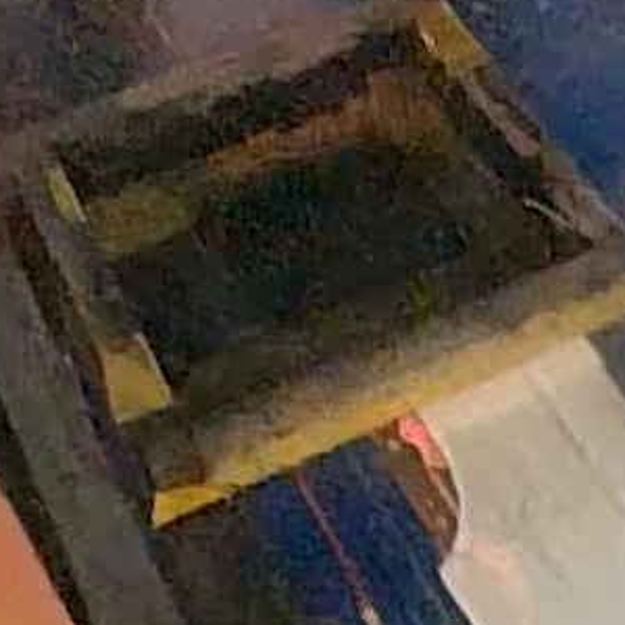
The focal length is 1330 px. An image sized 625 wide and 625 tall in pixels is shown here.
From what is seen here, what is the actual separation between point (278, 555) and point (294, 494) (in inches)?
1.32

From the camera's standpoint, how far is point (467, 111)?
2.644 ft

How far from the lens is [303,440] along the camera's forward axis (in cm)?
69.8

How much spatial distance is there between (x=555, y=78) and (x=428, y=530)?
336mm

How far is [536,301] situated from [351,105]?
0.626 feet

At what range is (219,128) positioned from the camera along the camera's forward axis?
831mm

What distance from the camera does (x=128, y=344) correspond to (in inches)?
27.68

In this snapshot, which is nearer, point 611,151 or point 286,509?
point 286,509

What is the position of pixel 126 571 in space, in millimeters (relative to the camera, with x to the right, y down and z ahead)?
(-93, 130, 672)

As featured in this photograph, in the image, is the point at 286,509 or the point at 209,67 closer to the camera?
the point at 286,509

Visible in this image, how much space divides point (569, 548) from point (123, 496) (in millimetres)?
226

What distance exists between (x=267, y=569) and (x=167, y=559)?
50 mm

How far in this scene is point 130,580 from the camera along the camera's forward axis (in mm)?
670

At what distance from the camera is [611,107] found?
2.805 feet

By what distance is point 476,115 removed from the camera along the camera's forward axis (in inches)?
31.53

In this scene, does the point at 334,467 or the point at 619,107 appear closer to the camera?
the point at 334,467

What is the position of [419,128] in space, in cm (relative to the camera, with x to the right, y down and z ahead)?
(6.5, -11.3, 81.2)

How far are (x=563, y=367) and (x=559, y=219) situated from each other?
82 mm

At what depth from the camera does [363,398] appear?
2.311ft

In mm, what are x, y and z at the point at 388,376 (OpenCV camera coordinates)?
(40, 33, 708)

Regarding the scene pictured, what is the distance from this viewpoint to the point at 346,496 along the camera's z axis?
699 millimetres
